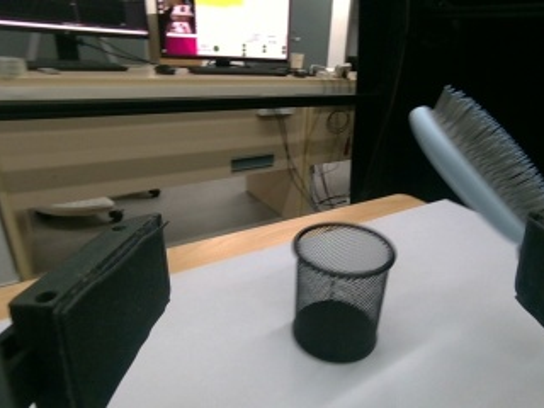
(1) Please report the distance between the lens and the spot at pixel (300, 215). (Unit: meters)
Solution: 1.876
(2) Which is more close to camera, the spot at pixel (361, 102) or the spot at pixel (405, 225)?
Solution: spot at pixel (405, 225)
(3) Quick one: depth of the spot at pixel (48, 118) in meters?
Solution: 0.939
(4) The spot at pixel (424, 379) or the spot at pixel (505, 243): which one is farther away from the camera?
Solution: spot at pixel (505, 243)
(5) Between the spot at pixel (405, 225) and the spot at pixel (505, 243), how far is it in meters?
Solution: 0.149
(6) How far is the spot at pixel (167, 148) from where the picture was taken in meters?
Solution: 1.442
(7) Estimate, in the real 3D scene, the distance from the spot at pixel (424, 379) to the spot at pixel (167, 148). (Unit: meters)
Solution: 1.303
